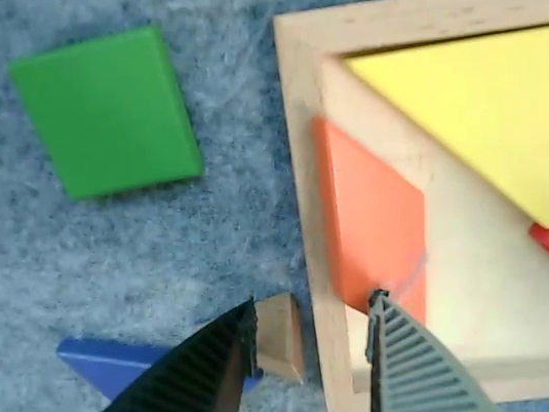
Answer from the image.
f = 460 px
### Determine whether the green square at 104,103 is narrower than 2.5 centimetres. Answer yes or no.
no

